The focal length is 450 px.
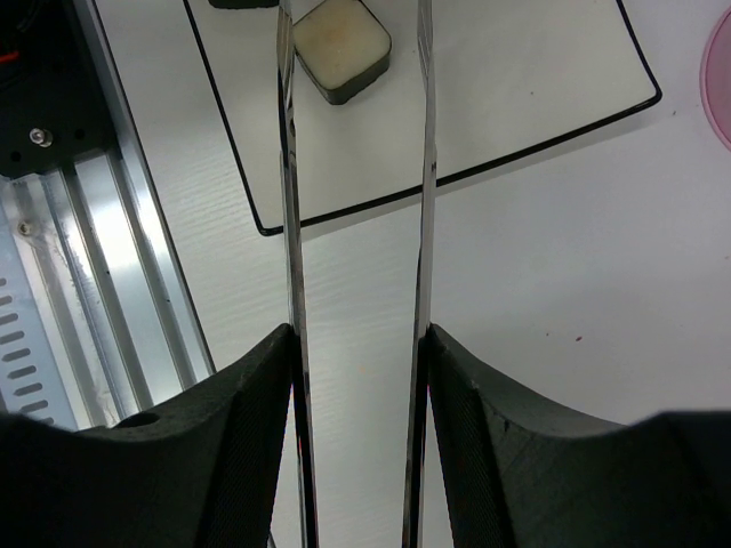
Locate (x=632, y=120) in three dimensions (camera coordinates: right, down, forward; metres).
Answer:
(0.149, -0.086, 0.245)

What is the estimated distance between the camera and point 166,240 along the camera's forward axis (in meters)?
0.260

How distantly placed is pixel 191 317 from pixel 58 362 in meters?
0.086

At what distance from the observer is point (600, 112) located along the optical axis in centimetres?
22.9

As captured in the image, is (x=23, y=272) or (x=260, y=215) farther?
(x=23, y=272)

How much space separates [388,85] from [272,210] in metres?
0.093

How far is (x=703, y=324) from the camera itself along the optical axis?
0.811ft

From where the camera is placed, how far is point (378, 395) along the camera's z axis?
0.848 feet

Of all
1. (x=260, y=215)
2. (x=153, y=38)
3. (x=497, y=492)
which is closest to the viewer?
(x=497, y=492)

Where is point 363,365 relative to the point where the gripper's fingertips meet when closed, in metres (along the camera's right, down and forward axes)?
(0.002, 0.032, 0.109)

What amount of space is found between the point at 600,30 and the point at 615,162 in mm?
69

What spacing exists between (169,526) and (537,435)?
0.052 m

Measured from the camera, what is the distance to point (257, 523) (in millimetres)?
99

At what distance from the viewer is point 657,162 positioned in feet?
0.803

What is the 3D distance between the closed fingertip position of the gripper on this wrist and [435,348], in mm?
31

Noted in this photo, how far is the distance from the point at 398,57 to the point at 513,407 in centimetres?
21.4

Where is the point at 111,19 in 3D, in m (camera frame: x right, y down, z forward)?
(-0.147, -0.149, 0.257)

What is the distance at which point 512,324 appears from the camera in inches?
9.95

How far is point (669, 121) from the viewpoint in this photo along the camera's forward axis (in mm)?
243

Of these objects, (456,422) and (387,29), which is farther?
(387,29)

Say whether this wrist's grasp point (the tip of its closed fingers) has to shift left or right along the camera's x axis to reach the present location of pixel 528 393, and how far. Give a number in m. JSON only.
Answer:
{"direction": "right", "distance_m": 0.036}

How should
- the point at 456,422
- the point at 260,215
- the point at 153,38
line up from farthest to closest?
the point at 153,38
the point at 260,215
the point at 456,422

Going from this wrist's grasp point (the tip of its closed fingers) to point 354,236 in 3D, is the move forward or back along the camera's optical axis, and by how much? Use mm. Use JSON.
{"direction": "forward", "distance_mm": 106}

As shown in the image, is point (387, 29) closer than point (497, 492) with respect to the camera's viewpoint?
No

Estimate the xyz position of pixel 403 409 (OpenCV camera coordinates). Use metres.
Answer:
(0.023, 0.078, 0.258)

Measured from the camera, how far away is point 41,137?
0.249 meters
